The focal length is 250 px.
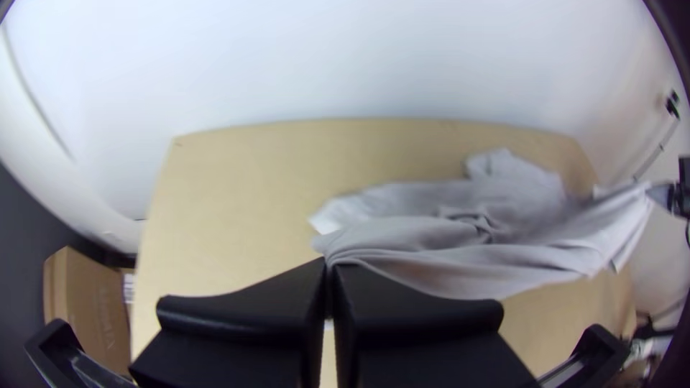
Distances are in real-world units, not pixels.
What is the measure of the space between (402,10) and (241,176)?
0.384 m

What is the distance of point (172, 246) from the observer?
1.063 ft

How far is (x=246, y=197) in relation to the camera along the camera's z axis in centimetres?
37.3

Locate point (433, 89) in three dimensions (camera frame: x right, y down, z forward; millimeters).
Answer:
(215, -223, 447)

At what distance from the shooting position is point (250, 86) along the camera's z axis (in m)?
0.397

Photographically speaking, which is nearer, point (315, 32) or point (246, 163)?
point (315, 32)

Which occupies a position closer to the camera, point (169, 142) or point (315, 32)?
point (315, 32)

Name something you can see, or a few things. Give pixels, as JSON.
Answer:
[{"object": "t-shirt", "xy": [461, 251]}]

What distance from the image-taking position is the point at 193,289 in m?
0.294

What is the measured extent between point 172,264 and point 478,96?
0.683 m

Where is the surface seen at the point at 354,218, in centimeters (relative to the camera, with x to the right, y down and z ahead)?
(3.5, 3.1, 34.8)

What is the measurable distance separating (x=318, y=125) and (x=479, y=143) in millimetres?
343

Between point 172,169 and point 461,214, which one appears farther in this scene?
point 172,169

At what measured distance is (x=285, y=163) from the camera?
0.410 metres

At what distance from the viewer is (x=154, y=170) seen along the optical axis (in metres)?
0.523

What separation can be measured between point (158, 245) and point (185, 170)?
0.147 meters

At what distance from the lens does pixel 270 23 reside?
0.302 m

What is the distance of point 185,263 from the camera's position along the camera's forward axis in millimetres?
313
